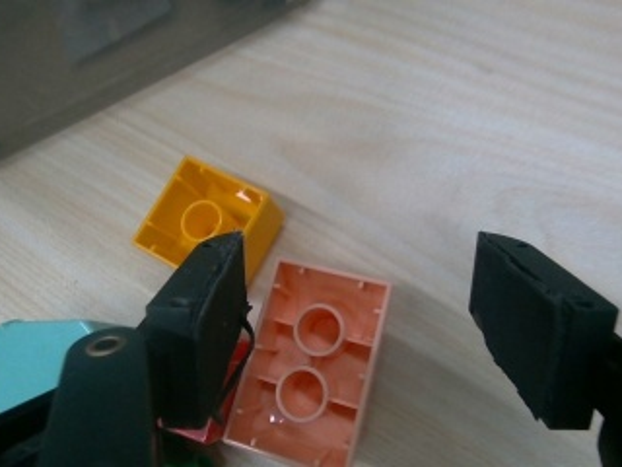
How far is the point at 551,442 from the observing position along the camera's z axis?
11.0 centimetres

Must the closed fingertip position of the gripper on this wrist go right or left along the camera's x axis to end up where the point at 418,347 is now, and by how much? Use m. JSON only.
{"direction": "right", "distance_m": 0.019}

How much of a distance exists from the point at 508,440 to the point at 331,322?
5.8 cm

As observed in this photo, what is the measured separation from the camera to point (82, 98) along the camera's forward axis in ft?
0.575

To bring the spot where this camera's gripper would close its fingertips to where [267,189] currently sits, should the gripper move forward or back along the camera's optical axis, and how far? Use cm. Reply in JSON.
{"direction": "forward", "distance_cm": 3.7}

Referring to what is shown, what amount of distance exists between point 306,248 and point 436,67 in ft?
0.263

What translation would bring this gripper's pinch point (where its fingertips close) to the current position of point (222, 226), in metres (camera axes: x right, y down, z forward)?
(-0.038, -0.008, 0.013)

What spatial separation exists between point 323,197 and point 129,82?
0.321 feet

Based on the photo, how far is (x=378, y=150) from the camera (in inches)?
5.69

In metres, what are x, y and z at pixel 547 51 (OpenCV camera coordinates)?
(0.082, -0.063, 0.143)

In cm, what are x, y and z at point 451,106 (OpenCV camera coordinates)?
(4.9, -4.4, 14.4)

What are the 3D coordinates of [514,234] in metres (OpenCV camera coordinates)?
(0.062, 0.000, 0.127)

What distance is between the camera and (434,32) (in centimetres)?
15.4

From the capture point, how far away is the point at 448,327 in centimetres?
12.3

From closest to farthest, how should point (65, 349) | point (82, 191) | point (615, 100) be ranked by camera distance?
point (65, 349) < point (615, 100) < point (82, 191)

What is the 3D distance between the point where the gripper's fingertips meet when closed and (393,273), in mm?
24

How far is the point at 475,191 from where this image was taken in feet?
0.438

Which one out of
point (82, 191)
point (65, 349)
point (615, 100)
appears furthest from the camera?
point (82, 191)

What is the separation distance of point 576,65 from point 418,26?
5.6cm

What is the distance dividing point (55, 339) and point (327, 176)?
9.3cm

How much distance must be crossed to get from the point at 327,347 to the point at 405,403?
0.032 m

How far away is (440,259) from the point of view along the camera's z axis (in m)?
0.129

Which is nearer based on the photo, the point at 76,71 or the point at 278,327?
the point at 278,327

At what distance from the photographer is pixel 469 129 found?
0.140 m

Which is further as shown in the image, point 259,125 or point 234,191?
point 259,125

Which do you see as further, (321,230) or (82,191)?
(82,191)

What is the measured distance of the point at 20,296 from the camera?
0.157 m
